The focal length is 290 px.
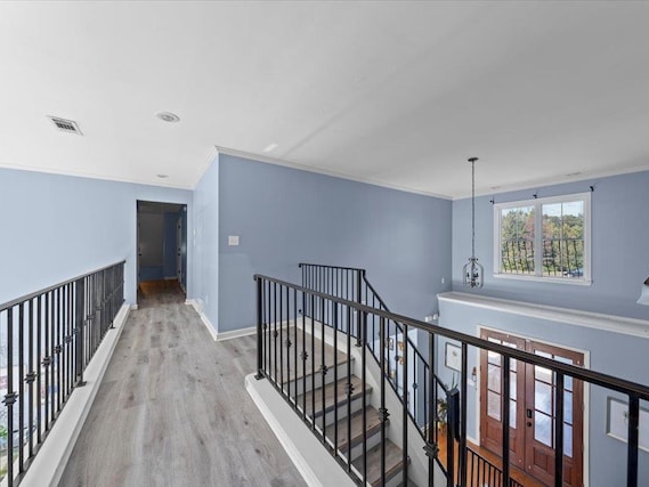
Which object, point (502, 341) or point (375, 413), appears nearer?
point (375, 413)

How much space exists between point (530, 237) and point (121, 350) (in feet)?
23.5

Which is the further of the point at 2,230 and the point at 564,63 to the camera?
the point at 2,230

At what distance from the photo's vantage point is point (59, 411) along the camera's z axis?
2.03 m

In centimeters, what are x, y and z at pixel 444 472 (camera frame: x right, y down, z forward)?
(110, 209, 264)

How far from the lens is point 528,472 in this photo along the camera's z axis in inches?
204

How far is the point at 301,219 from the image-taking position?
466cm

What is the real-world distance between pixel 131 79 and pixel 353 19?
181 centimetres

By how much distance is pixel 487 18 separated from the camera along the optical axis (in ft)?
5.65

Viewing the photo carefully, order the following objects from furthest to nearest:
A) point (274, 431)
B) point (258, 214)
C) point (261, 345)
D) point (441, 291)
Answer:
1. point (441, 291)
2. point (258, 214)
3. point (261, 345)
4. point (274, 431)

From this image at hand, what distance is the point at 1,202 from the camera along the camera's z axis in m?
4.64

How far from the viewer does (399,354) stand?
24.1 ft

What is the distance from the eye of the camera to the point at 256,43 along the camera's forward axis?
1.96m

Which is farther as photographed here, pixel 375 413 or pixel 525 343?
pixel 525 343

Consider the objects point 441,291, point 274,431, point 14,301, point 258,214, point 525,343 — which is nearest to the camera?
point 14,301

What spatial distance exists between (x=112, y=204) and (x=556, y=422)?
6.60m

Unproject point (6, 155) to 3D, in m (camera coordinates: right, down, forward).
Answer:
(-4.49, -1.24, 4.28)

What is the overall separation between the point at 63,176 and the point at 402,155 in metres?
5.58

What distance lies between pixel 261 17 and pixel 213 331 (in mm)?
3527

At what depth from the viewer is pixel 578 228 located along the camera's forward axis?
526 cm

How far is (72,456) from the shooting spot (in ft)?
5.80

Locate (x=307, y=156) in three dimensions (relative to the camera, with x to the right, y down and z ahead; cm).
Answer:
(-24, -126, 427)

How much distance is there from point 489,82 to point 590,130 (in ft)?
6.13
